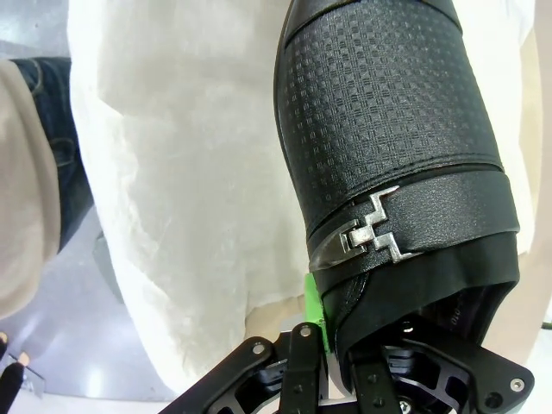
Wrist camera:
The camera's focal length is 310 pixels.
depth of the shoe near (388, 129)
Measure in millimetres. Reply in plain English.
The camera's distance to the shoe near (388, 129) comes out to 97 mm.
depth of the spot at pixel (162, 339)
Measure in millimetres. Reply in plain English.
The camera's distance to the spot at pixel (162, 339) comes out to 196 mm.
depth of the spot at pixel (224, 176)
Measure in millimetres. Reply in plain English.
The camera's distance to the spot at pixel (224, 176) comes out to 276 mm.
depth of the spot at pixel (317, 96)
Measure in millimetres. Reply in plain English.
The camera's distance to the spot at pixel (317, 96) comes out to 111 mm.
